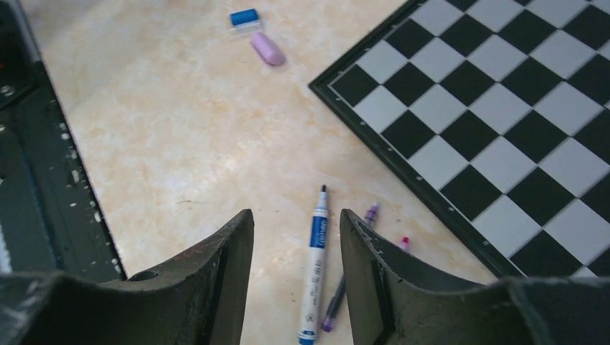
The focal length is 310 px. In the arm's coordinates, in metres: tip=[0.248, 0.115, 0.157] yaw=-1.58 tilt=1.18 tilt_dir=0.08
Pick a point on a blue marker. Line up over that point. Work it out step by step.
Blue marker: at (310, 307)
Spot straight below the gripper: (330, 243)
Gap right in the image ≈ -0.018 m
Gap up in the image ≈ -0.054 m
Image right, in the arm's axes = (cos(yaw), sin(yaw)) = (cos(-1.58), sin(-1.58)) = (-0.009, -1.000)
Image up, in the arm's axes = (-sin(yaw), cos(yaw)) = (1.000, -0.009)
Move = gap right × image right + gap up × image up = -0.018 × (-0.009, -1.000) + (-0.054) × (1.000, -0.009) = (-0.054, 0.018) m
Target = tip + move = (0.248, 0.115) + (-0.054, 0.018) = (0.194, 0.133) m
Distance to move = √((-0.054)² + 0.018²) = 0.057 m
Lined up before the move (within 0.02 m)? 0.057 ≥ 0.02, so no
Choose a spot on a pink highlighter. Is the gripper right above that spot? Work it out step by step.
Pink highlighter: at (270, 53)
Spot straight below the gripper: (330, 243)
Gap right in the image ≈ -0.059 m
Gap up in the image ≈ 0.198 m
Image right, in the arm's axes = (cos(yaw), sin(yaw)) = (cos(-1.58), sin(-1.58)) = (-0.009, -1.000)
Image up, in the arm's axes = (-sin(yaw), cos(yaw)) = (1.000, -0.009)
Move = gap right × image right + gap up × image up = -0.059 × (-0.009, -1.000) + 0.198 × (1.000, -0.009) = (0.199, 0.057) m
Target = tip + move = (0.248, 0.115) + (0.199, 0.057) = (0.447, 0.172) m
Distance to move = √(0.199² + 0.057²) = 0.207 m
Lined up (within 0.02 m)? 0.207 ≥ 0.02, so no
